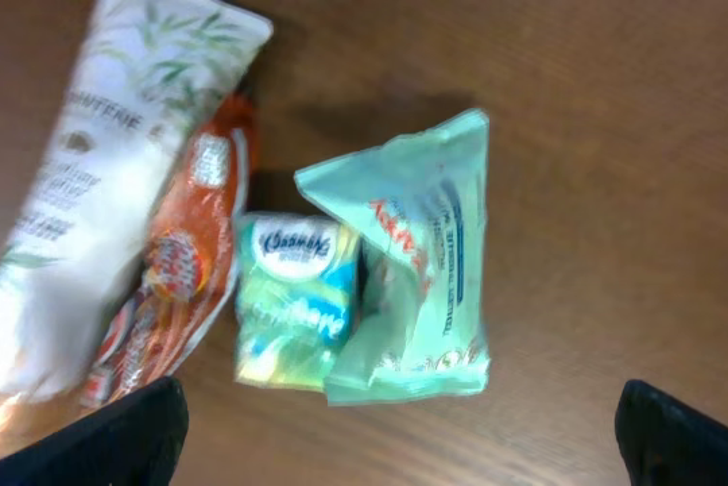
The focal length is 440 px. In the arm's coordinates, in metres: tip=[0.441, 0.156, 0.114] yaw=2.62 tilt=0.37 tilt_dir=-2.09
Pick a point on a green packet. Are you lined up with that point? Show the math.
Green packet: pixel (401, 189)
Going straight down, the gripper lands at: (400, 322)
Error right in the picture ≈ 0.000 m
Error up in the picture ≈ 0.051 m
Picture right, in the arm's axes = (cos(yaw), sin(yaw)) = (cos(2.62), sin(2.62)) = (-0.867, 0.498)
Picture up, in the arm's axes = (-sin(yaw), cos(yaw)) = (-0.498, -0.867)
Move = error right · picture right + error up · picture up = 0.000 · (-0.867, 0.498) + 0.051 · (-0.498, -0.867) = (-0.025, -0.044) m
Goal = tip + move = (0.441, 0.156) + (-0.025, -0.044) = (0.416, 0.112) m
Length of the move = √((-0.025)² + (-0.044)²) = 0.051 m
Lined up (within 0.02 m)? 0.051 ≥ 0.02, so no
